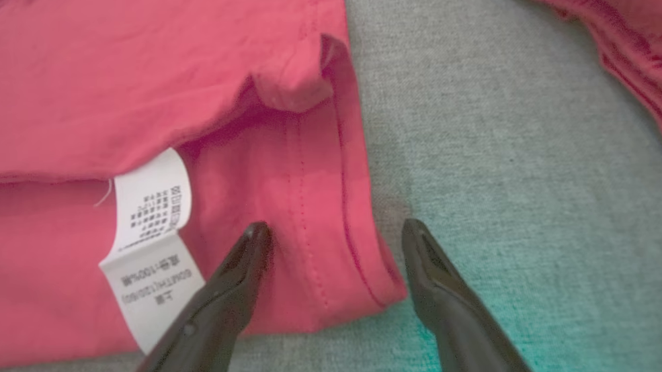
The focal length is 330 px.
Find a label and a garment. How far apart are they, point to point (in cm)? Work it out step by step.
Label: at (148, 266), depth: about 8.8 cm
Garment: at (148, 52), depth: about 14.4 cm
Gap in the image plane: about 8.9 cm
Depth gap = 14.4 - 8.8 = 5.6 cm
Total distance = sqrt(gap in the image plane^2 + depth gap^2) = sqrt(8.9^2 + 5.6^2) = 10.5 cm
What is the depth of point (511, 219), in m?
0.100
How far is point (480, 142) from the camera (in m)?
0.110
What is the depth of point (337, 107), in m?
0.110
